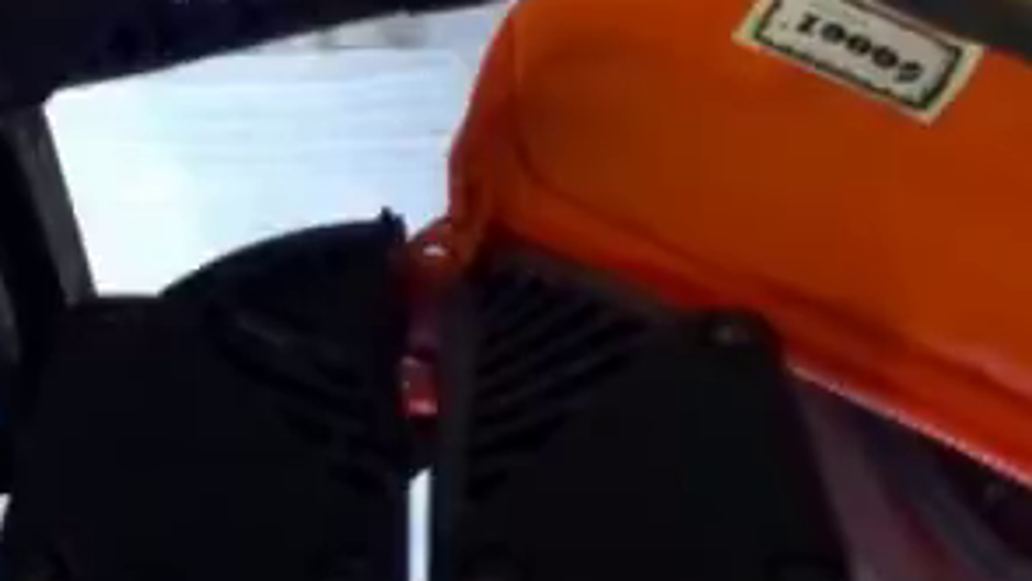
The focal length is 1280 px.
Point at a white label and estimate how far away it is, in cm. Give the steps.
Position in the image: (827, 26)
Edge pixels: (758, 0), (960, 88)
Apparent size = √((960 - 758)² + (88 - 0)²) = 220 px
Actual size ≈ 3.8 cm
Distance from the camera = focal length × actual size / apparent size = 1280 × 3.8 / 220 = 22.1 cm
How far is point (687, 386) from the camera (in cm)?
13.3
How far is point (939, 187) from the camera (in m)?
0.214
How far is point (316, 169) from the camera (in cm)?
38.2
